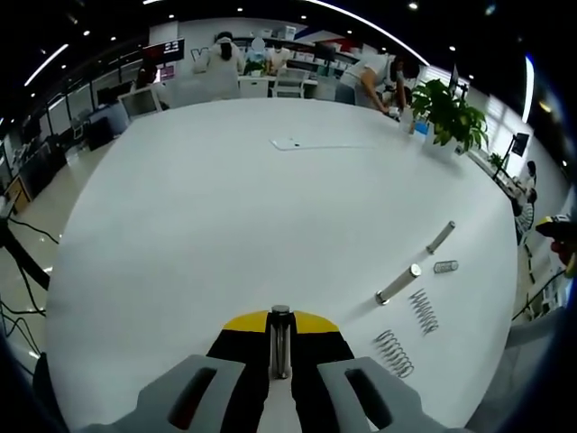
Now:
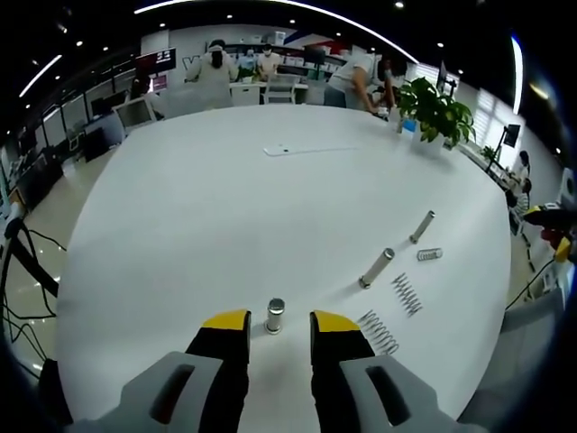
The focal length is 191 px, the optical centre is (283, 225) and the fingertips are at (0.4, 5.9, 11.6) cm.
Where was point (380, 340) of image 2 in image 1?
[394, 361]
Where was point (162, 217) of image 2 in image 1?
[160, 214]
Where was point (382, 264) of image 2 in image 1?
[405, 281]
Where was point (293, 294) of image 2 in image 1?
[300, 301]
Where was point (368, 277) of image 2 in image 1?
[386, 293]
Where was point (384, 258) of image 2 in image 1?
[408, 275]
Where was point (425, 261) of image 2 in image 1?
[441, 273]
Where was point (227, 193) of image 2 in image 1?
[231, 189]
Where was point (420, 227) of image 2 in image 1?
[438, 238]
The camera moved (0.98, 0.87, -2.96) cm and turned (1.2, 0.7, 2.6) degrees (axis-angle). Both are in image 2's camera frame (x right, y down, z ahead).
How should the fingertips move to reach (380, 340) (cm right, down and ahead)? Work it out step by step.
Same point in image 1: (394, 361)
Lens distortion: too large to triangulate
Depth ≈ 14.9 cm
Right of the camera ≈ 9.7 cm
Down from the camera ≈ 11.6 cm
From the fingertips = (right, down, depth) - fingertips = (9.7, 11.6, 14.9) - (0.4, 5.9, 11.6) = (9.3, 5.7, 3.3) cm
If I closed now, would that point be between the fingertips? no
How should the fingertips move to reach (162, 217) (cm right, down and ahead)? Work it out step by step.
Same point in image 1: (160, 214)
Lens distortion: too large to triangulate
Depth ≈ 24.4 cm
Right of the camera ≈ -18.1 cm
Down from the camera ≈ -1.1 cm
From the fingertips = (right, down, depth) - fingertips = (-18.1, -1.1, 24.4) - (0.4, 5.9, 11.6) = (-18.5, -7.0, 12.8) cm
If I closed now, would that point be between the fingertips? no
